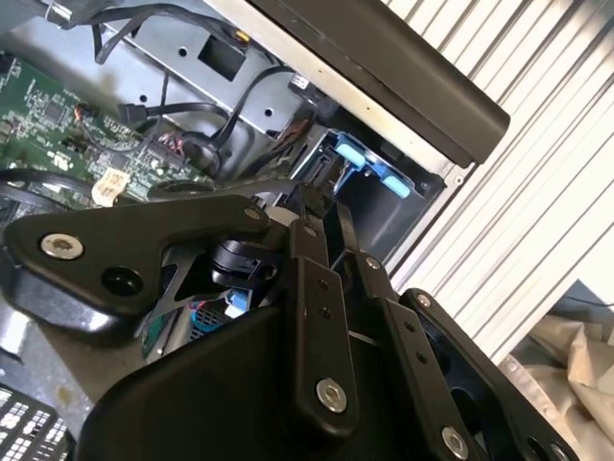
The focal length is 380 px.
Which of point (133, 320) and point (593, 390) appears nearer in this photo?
point (133, 320)

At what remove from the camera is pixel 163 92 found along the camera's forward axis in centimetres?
28.9

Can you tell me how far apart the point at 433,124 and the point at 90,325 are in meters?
0.170

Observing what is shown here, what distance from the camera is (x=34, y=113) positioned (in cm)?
29.6

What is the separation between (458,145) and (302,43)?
0.090 meters

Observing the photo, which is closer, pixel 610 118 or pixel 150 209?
pixel 150 209

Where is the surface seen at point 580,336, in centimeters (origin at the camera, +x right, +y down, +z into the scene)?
(51.2, 19.9, 69.9)

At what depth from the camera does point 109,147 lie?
1.019 feet

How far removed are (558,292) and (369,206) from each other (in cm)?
30.0

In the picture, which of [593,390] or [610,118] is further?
[593,390]

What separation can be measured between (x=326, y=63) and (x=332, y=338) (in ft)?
0.447

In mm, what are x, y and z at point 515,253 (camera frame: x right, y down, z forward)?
(226, 25, 407)

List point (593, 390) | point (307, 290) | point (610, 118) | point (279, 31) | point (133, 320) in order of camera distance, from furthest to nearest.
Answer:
1. point (593, 390)
2. point (610, 118)
3. point (279, 31)
4. point (307, 290)
5. point (133, 320)

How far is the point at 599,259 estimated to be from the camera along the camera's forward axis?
42.2cm

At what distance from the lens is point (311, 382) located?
6.4 centimetres

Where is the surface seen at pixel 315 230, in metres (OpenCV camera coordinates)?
(0.003, 0.000, 0.123)

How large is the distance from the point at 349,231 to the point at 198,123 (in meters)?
0.230

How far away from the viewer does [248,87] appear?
229 millimetres

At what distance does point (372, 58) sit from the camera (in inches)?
6.76

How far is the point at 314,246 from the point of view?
115mm

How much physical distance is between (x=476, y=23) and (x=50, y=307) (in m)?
0.380

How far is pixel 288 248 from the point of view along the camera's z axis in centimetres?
10.7

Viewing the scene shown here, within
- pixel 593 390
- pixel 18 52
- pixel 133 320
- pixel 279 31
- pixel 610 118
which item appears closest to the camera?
pixel 133 320
